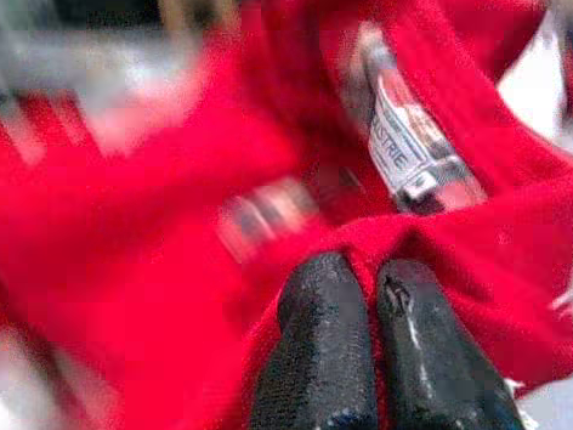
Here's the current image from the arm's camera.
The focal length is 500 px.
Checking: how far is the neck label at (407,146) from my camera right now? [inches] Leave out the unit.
6
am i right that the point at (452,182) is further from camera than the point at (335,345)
yep
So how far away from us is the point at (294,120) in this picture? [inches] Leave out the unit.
9
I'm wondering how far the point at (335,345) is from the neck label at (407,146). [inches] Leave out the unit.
4
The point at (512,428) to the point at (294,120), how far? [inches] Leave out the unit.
7
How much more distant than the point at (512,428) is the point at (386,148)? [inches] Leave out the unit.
4
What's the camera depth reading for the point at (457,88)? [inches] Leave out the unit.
6
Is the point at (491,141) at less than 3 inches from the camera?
nope
